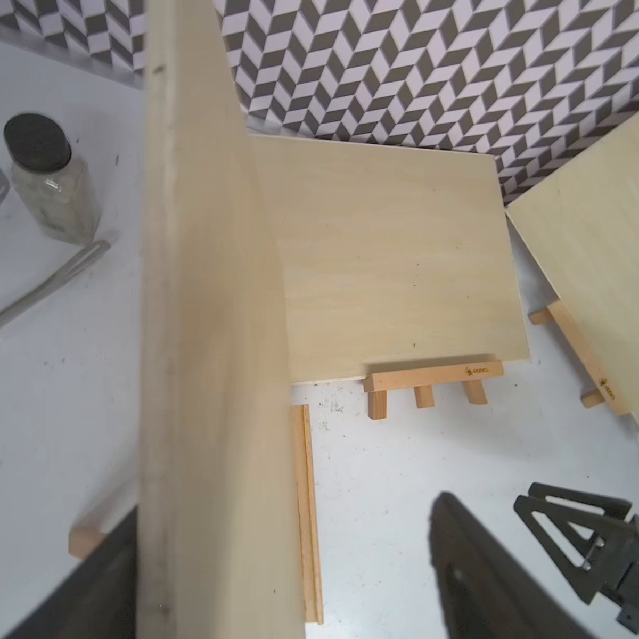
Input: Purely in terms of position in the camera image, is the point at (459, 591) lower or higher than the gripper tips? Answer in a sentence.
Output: The point at (459, 591) is lower in the camera image.
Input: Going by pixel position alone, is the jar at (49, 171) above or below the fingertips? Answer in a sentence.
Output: In the image, the jar at (49, 171) is above the fingertips.
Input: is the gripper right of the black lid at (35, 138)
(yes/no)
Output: yes
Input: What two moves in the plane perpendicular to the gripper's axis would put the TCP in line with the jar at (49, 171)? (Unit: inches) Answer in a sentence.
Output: The sideways and vertical offset from the gripper's axis to the jar at (49, 171) is 7.6 inches left and 2.5 inches up.
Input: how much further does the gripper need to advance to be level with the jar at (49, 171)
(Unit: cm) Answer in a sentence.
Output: The forward offset of the jar at (49, 171) from the gripper's fingertips along the approach axis is 27.6 centimetres.
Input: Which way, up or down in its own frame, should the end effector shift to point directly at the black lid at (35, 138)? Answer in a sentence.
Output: To aim directly at the black lid at (35, 138), the end effector must shift, in its own frame, up.
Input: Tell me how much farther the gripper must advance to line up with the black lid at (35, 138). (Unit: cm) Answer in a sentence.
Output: Moving straight along its axis, the tool tip reaches the level of the black lid at (35, 138) after 27.8 centimetres.
